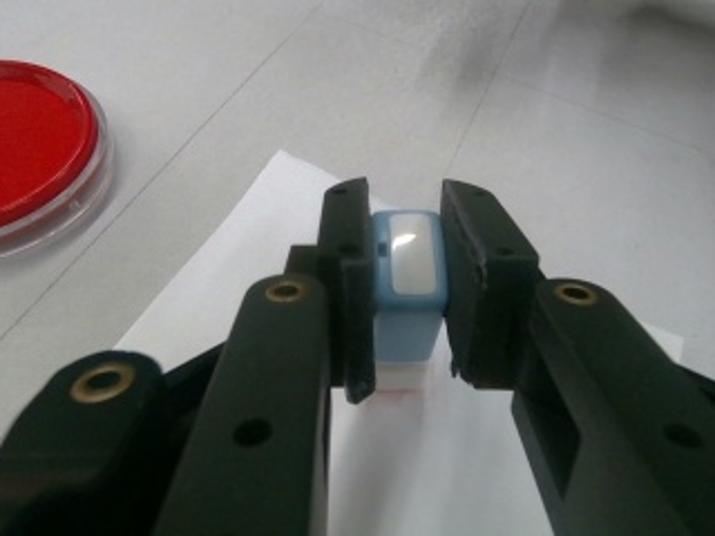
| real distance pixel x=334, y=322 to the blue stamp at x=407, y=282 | 0.8 in |
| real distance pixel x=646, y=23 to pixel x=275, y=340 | 11.5 in |
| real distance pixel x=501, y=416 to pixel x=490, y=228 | 2.7 in |
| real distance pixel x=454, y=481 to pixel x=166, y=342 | 3.4 in |
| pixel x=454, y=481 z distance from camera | 4.9 in |
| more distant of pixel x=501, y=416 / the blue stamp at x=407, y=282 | pixel x=501, y=416 |
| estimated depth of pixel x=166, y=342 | 5.5 in |
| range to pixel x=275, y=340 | 2.7 in |
